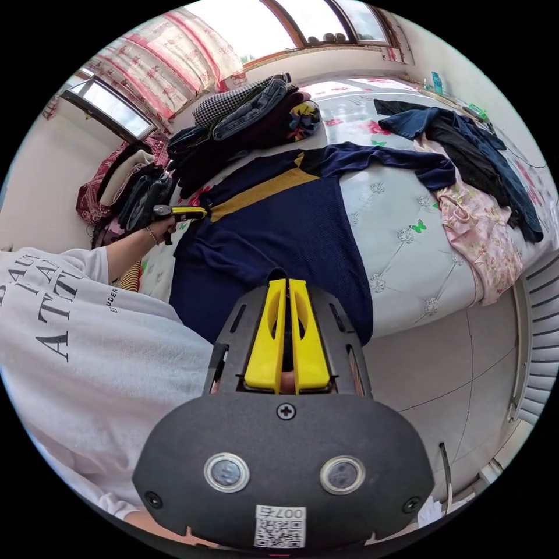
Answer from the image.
**I need the actual distance from the spot at <406, 263> to the spot at <300, 163>, not the on-screen one. Reply in plain English.**
The segment joining the spot at <406, 263> and the spot at <300, 163> has a length of 36.4 cm.

**How far are the spot at <206, 316> and the spot at <399, 317> from each other? Reply in plain English.**
From the spot at <206, 316> to the spot at <399, 317> it is 40.5 cm.

**What depth would a depth sensor at the camera report for the spot at <406, 263>? Reply in plain English.**
The estimated depth of the spot at <406, 263> from the camera is 23.1 cm.

**From the camera's point of view, how much farther is the spot at <156, 174> than the spot at <342, 182>? Reply in plain English.**
The additional distance from the camera to the spot at <156, 174>, beyond the spot at <342, 182>, is 24.2 cm.

**Distance from the spot at <342, 182> to the spot at <156, 174>? Reply in plain English.**
distance from the spot at <156, 174> to the spot at <342, 182> is roughly 86.1 cm

**Work out whether the spot at <399, 317> or the spot at <356, 223> is the more distant one. Reply in plain English.**
In this photo, of the spot at <399, 317> and the spot at <356, 223>, the more distant one is the spot at <356, 223>.

**What is the distance between the camera and the spot at <206, 316>? Reply in plain English.**
The distance from the camera to the spot at <206, 316> is 36.9 cm.

